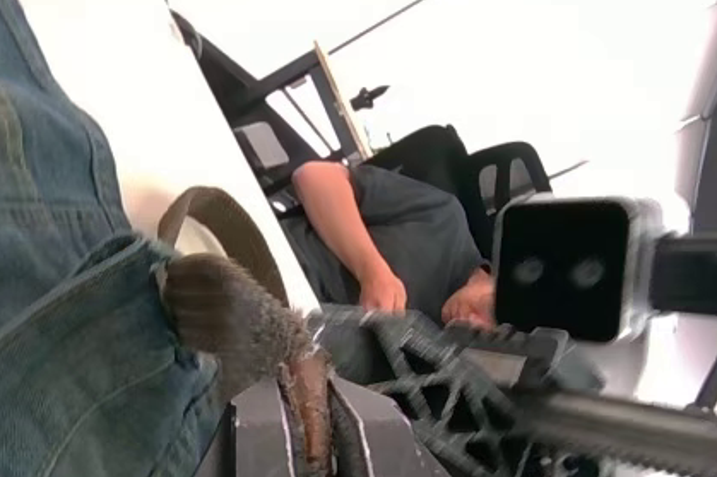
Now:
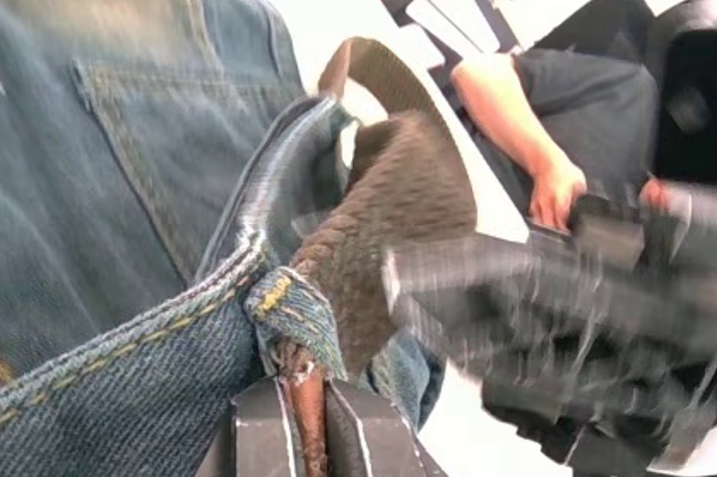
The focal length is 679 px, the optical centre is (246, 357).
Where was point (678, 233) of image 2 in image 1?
hidden
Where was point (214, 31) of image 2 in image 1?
[32, 156]
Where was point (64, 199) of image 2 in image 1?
out of view
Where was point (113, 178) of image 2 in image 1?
out of view
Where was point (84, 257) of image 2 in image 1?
out of view
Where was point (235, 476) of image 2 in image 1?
on the gripper
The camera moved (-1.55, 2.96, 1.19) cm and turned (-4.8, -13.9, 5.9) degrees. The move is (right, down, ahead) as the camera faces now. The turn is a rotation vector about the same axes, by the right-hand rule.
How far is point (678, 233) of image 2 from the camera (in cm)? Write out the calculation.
In image 1: hidden, so can't triangulate
Estimated depth ≈ 14.4 cm
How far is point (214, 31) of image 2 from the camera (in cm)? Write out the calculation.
In image 1: (32, 156)
Lens distortion: small
Corrected for the turn = (32, 156) rotated by (4.8, 13.9, -5.9) degrees = (178, 118)
Disparity in y = 118 − 31 = 87 px
Pixels from centre = 118 − 357 = -239 px
Depth = (focal length × move down − pixels from centre × move ahead) ÷ disparity = (679 × 2.96 − (-239) × 1.19) ÷ 87 = (2009.84 − (-284.41)) ÷ 87 = 2294.25 ÷ 87 = 26.4 cm
